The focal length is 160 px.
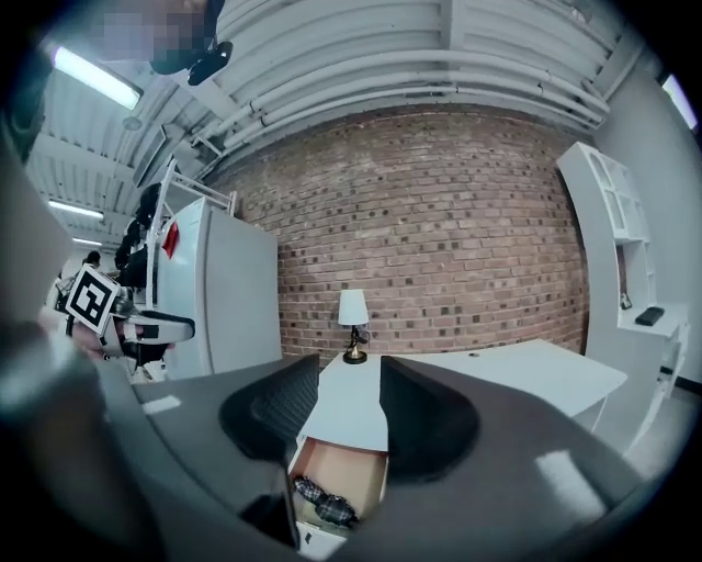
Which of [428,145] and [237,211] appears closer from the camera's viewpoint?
[428,145]

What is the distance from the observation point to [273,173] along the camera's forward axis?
1.181 m

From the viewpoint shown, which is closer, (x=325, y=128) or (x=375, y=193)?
(x=375, y=193)

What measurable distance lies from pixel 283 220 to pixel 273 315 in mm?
657

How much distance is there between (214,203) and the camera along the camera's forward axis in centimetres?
107.9

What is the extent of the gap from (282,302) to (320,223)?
1.900ft

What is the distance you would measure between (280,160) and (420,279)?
55.22 inches

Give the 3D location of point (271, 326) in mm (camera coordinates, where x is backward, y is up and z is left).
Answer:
(-913, -305, 447)

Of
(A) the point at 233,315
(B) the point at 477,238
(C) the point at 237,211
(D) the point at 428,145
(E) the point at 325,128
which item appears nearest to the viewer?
(A) the point at 233,315

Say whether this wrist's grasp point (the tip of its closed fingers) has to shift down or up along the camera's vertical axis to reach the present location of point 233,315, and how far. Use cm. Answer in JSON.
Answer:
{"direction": "down", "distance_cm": 13.2}

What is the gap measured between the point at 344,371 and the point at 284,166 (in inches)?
58.17

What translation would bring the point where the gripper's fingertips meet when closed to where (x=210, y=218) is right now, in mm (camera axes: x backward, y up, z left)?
(-453, 287, 564)

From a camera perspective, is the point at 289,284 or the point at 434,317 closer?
the point at 434,317

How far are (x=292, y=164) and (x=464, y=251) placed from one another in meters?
1.346

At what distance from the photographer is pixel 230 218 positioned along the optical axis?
67.3 cm

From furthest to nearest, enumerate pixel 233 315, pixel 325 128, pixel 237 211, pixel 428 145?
pixel 237 211 > pixel 325 128 > pixel 428 145 > pixel 233 315

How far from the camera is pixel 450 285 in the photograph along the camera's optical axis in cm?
79.6

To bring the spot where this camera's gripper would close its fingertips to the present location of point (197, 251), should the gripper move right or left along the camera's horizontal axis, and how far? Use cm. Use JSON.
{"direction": "left", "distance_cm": 56.2}

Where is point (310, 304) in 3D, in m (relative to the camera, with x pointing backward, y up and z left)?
(-1.009, -0.183, 0.224)

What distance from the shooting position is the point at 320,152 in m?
1.073

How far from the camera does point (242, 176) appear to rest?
1.301 m

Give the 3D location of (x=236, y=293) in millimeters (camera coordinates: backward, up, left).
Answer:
(-693, -87, 517)

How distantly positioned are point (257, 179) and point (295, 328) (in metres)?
1.282

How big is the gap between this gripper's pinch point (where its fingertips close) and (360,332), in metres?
0.854

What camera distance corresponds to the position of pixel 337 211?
0.999 meters

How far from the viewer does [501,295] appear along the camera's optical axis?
0.708 m

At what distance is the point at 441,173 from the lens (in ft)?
2.735
